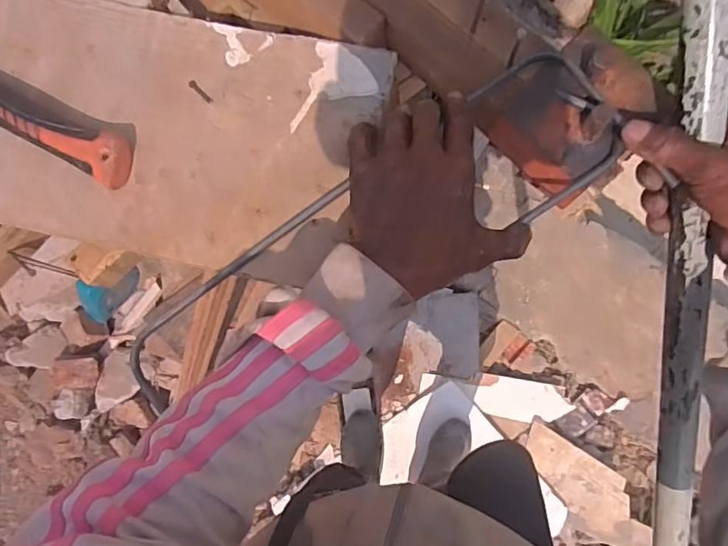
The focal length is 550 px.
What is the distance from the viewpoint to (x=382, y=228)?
1.224ft

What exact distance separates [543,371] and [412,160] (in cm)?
115.8

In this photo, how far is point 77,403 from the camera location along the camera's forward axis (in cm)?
138.1

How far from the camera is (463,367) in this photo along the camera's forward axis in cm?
139.0

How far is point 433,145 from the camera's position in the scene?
15.59 inches

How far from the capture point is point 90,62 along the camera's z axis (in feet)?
1.561

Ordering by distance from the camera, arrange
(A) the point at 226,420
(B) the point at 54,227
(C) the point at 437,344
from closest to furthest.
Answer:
(A) the point at 226,420
(B) the point at 54,227
(C) the point at 437,344

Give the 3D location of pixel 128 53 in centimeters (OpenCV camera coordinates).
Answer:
(-20.1, -18.3, 47.6)

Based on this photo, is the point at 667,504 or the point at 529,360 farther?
the point at 529,360

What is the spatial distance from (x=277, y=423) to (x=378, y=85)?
0.924ft

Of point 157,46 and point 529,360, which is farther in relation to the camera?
point 529,360

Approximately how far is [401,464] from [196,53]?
113.0 cm

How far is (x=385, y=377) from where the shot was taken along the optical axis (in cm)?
139.7

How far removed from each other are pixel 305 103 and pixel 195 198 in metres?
0.118

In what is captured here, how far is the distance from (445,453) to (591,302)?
0.530m

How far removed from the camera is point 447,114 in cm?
42.5

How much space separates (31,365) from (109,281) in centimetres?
113.8

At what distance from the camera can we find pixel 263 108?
0.465 meters

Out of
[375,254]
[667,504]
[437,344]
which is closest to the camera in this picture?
[375,254]

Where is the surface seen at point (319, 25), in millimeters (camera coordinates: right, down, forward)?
(-39, -204, 484)

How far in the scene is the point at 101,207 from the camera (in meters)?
0.451

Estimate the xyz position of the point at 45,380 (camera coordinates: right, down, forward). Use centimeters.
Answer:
(-85.5, 29.2, 140.8)

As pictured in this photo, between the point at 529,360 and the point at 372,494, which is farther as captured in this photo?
the point at 529,360
